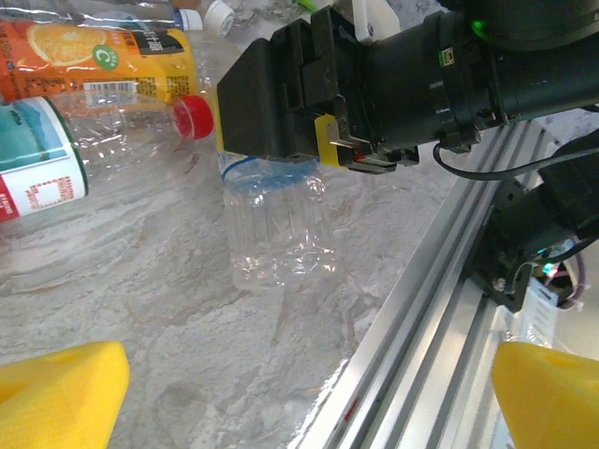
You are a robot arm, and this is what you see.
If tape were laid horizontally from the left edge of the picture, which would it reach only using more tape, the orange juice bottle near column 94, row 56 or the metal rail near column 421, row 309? the metal rail
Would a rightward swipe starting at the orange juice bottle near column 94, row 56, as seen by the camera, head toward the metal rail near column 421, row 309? yes
